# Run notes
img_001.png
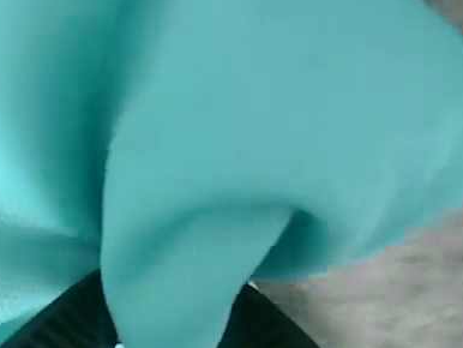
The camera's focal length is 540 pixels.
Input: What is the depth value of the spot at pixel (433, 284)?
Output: The estimated depth of the spot at pixel (433, 284) from the camera is 0.139 m.
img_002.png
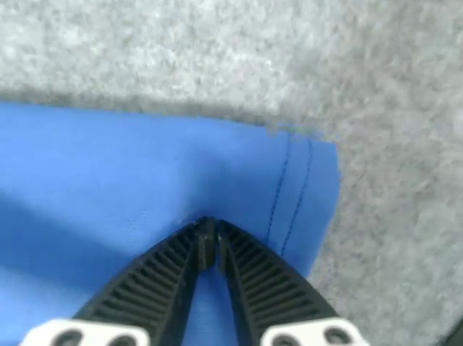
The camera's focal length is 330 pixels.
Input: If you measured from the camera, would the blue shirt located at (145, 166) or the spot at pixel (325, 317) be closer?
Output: Comparing the blue shirt located at (145, 166) and the spot at pixel (325, 317), the smaller distance from the camera belongs to the spot at pixel (325, 317).
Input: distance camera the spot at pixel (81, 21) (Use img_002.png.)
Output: Along the camera's viewing axis, the spot at pixel (81, 21) is 0.103 m out.
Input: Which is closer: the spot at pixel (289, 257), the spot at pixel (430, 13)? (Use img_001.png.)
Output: Between the spot at pixel (289, 257) and the spot at pixel (430, 13), the one that comes first in depth is the spot at pixel (430, 13).
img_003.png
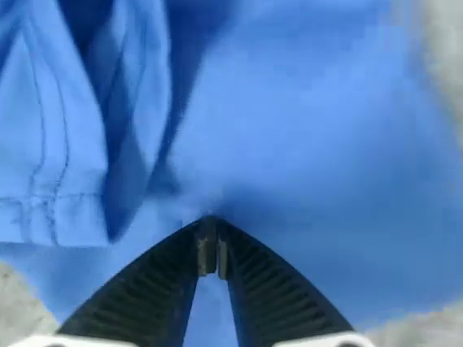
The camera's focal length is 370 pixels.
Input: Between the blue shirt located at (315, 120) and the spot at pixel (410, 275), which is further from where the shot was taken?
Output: From the camera's viewpoint, the farther of the spot at pixel (410, 275) and the blue shirt located at (315, 120) is the spot at pixel (410, 275).
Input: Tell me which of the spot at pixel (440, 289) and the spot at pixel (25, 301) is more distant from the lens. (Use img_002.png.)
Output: Comparing how far the spot at pixel (440, 289) and the spot at pixel (25, 301) are from the camera, the farther is the spot at pixel (440, 289).
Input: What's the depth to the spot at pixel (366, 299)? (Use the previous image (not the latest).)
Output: The spot at pixel (366, 299) has a depth from the camera of 0.135 m.
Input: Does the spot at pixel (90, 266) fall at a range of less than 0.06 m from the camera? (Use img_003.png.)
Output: no
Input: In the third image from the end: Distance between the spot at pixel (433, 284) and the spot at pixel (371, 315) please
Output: In the real scene, the spot at pixel (433, 284) and the spot at pixel (371, 315) are separated by 0.018 m, point to point.
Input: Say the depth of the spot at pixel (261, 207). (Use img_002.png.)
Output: In camera coordinates, the spot at pixel (261, 207) has a depth of 0.119 m.
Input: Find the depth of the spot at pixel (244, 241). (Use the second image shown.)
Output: In camera coordinates, the spot at pixel (244, 241) has a depth of 0.112 m.
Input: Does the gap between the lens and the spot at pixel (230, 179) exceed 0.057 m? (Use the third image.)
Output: yes
